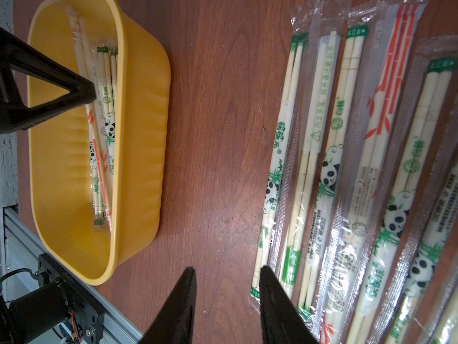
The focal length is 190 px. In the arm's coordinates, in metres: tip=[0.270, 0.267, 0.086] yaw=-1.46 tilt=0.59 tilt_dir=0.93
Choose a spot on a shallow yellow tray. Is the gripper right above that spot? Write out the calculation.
Shallow yellow tray: at (90, 251)
Where the gripper would land: (271, 231)
Offset right in the image ≈ -0.196 m
Offset up in the image ≈ -0.045 m
Image right, in the arm's axes = (cos(yaw), sin(yaw)) = (cos(-1.46), sin(-1.46)) = (0.111, -0.994)
Image up, in the arm's axes = (-sin(yaw), cos(yaw)) = (0.994, 0.111)
Move = offset right × image right + offset up × image up = -0.196 × (0.111, -0.994) + (-0.045) × (0.994, 0.111) = (-0.066, 0.190) m
Goal = tip + move = (0.270, 0.267) + (-0.066, 0.190) = (0.204, 0.457) m
Length of the move = √((-0.066)² + 0.190²) = 0.201 m
Lined up (within 0.02 m)? 0.201 ≥ 0.02, so no
